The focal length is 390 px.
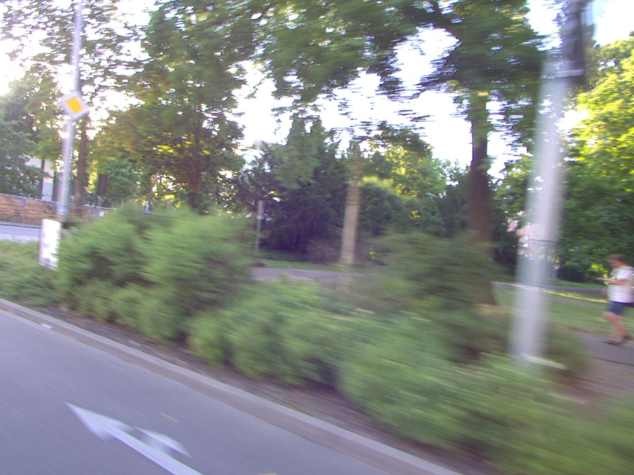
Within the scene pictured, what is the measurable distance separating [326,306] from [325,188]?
18336 mm

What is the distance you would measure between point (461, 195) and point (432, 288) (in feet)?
111

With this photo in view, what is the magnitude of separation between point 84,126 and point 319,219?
1454cm

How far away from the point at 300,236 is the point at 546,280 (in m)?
25.1

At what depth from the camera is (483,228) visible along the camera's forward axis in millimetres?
12171

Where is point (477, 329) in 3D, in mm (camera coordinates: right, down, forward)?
(2142, 1191, 5315)

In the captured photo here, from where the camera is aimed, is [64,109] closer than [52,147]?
Yes

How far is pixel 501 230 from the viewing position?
116 ft

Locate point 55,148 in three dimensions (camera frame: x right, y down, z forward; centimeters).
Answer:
(-676, -223, 984)

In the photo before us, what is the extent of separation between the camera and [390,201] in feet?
96.7

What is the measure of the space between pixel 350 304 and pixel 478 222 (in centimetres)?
869

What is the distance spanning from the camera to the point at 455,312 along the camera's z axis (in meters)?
6.36

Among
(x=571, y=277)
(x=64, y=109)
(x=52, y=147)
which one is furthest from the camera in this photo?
(x=571, y=277)

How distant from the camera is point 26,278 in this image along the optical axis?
20.3 feet

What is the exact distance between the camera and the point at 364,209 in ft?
98.7

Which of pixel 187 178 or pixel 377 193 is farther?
pixel 377 193

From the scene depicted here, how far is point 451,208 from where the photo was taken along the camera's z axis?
38428 mm

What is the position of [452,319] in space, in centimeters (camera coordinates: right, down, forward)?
(187, 109, 547)

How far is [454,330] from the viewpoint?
17.5 feet

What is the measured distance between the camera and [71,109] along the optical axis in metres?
6.98

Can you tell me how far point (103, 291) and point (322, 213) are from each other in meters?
17.8

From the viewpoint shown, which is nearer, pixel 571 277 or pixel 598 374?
pixel 598 374

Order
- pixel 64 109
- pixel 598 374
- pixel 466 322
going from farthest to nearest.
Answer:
1. pixel 64 109
2. pixel 598 374
3. pixel 466 322
